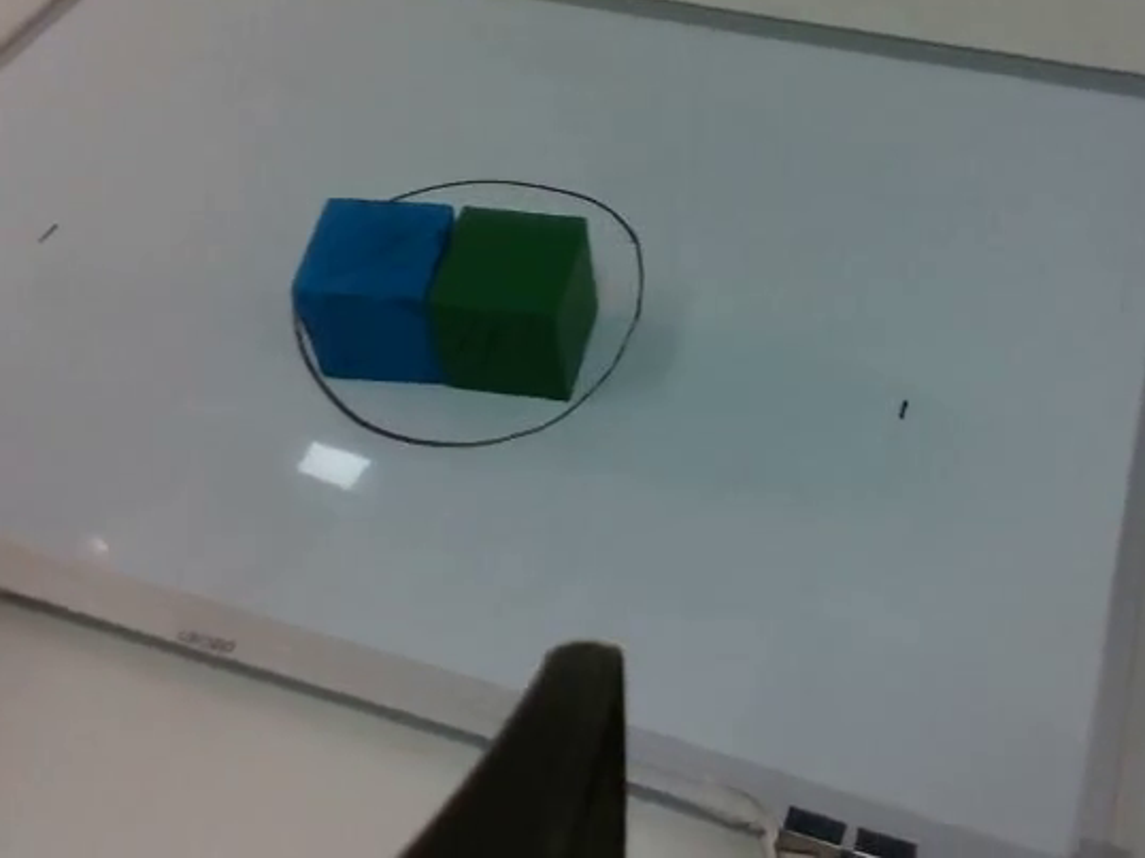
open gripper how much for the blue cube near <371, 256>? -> about 4.8 centimetres
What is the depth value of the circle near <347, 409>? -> about 49.5 centimetres
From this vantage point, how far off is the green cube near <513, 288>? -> about 46.1 centimetres
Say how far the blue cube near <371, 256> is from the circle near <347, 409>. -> about 6.2 centimetres
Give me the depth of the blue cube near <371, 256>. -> about 47.3 centimetres
